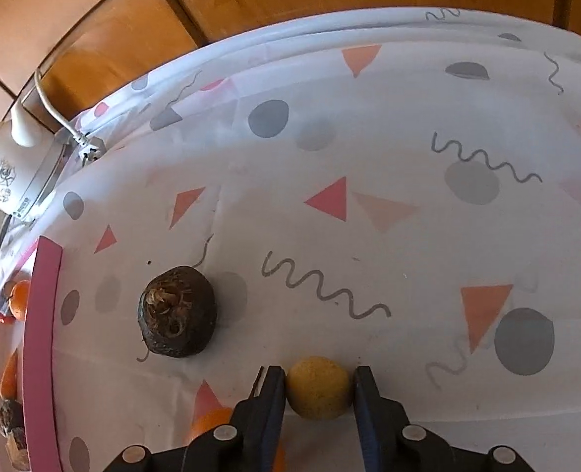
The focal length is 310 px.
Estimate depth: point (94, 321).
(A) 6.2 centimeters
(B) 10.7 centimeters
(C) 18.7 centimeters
(C) 18.7 centimeters

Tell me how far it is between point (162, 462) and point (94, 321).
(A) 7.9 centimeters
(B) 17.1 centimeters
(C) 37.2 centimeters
(B) 17.1 centimeters

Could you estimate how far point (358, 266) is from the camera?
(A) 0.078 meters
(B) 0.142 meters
(B) 0.142 meters

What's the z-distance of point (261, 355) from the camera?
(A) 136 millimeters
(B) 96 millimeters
(A) 136 millimeters

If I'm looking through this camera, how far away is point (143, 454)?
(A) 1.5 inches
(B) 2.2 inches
(B) 2.2 inches

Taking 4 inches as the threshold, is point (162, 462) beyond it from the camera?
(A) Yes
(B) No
(B) No

